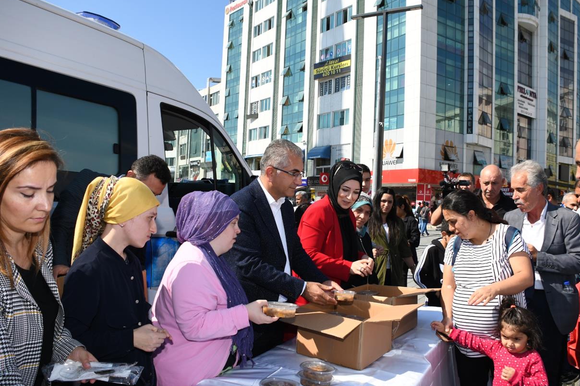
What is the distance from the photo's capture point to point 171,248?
3.56m

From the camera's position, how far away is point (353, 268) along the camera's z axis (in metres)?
3.04

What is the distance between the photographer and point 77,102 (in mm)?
3505

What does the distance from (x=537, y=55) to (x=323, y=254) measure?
44495 millimetres

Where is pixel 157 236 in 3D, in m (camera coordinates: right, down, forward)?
(-1.14, 0.38, 3.57)

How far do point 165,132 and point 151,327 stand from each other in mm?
2781

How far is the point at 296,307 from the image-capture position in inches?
75.4

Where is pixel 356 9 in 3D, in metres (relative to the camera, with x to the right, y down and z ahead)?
(5.26, -14.43, 32.72)

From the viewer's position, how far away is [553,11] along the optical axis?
40667mm

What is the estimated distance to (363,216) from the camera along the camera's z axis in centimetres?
470

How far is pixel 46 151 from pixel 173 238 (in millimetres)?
2225

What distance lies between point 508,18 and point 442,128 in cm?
1320

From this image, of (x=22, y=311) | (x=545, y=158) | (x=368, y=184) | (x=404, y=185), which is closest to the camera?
(x=22, y=311)

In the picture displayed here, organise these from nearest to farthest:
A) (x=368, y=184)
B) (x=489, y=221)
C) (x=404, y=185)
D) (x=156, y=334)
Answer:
(x=156, y=334)
(x=489, y=221)
(x=368, y=184)
(x=404, y=185)

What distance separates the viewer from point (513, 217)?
3.57 meters

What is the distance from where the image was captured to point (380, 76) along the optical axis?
952cm

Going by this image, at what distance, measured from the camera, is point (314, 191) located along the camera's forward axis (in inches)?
1407

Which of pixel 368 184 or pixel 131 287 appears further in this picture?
pixel 368 184

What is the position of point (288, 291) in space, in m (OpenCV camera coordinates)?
(-0.01, 0.58, 2.42)

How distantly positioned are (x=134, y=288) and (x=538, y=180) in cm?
307

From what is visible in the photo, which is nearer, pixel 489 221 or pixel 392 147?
pixel 489 221

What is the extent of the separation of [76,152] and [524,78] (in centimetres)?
4297

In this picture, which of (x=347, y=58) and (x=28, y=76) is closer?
(x=28, y=76)
